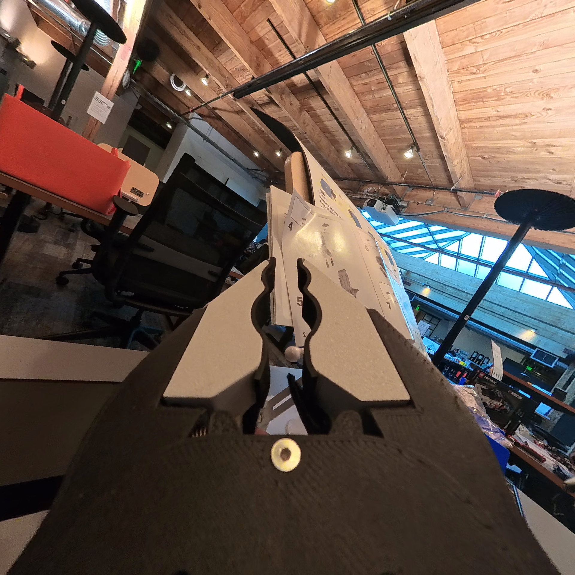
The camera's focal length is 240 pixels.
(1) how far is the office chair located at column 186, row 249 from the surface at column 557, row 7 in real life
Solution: 3.10 meters.
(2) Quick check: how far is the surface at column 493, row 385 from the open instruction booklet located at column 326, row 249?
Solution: 2.02 meters.
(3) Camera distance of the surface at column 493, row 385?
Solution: 1.59 meters.
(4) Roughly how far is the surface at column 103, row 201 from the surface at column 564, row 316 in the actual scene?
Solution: 7.48 meters.
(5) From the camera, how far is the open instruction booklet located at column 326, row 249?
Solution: 0.22 meters.
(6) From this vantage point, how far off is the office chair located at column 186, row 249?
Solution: 1.10 meters.
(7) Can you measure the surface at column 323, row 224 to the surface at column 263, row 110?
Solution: 5.99 meters.
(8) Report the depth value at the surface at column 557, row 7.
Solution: 1.74 meters.
